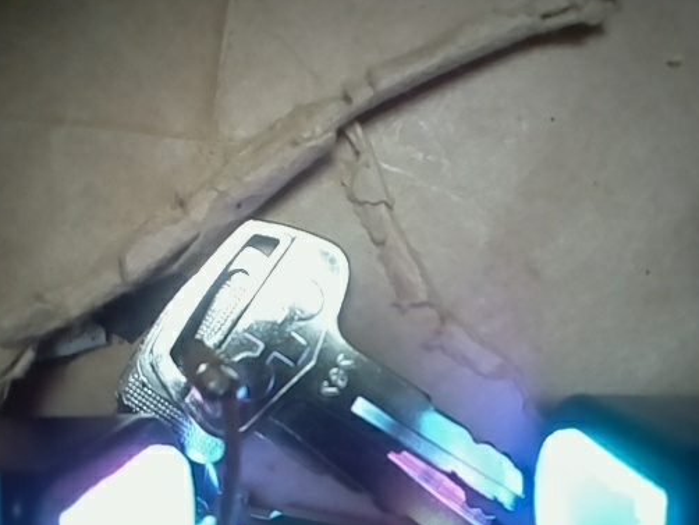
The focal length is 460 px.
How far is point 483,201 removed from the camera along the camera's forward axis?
0.07m

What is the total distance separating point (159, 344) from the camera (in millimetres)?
65

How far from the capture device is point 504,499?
2.48 inches

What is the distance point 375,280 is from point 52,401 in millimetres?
51

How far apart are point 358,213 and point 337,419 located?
0.097ft

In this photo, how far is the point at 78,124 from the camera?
67 mm

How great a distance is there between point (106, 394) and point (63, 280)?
0.02 metres

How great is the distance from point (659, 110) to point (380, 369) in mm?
55

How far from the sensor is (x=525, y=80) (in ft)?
0.22

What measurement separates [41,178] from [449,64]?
6.2 cm

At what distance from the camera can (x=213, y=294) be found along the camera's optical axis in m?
0.07

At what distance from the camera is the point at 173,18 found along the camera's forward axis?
0.07 metres

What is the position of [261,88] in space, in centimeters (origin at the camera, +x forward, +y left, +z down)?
(6.7, 1.3, -2.5)

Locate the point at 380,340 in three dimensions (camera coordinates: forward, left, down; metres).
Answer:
(0.064, -0.004, 0.011)

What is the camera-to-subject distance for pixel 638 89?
65 mm

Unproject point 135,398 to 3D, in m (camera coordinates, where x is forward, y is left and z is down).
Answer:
(0.065, 0.031, 0.020)

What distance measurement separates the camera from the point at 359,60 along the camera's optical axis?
66mm
